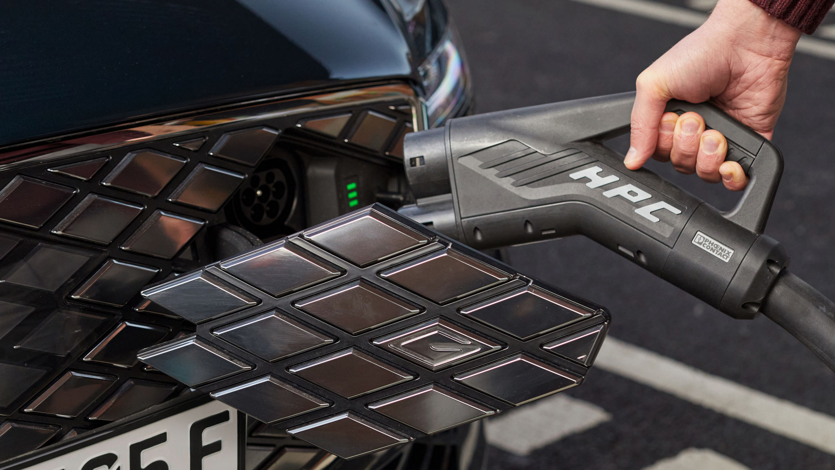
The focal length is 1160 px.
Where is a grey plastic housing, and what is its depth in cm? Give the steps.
Pixel: (598, 196)
Opposite edges: (404, 149), (781, 249)
Size in pixels = √((781 − 404)² + (249 − 149)²) = 390 px
Real size ≈ 27.0 cm
Depth = focal length × real size / size in pixels = 1160 × 27.0 / 390 = 80.3 cm
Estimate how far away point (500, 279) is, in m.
0.755
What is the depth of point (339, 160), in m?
0.891
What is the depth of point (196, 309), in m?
0.763
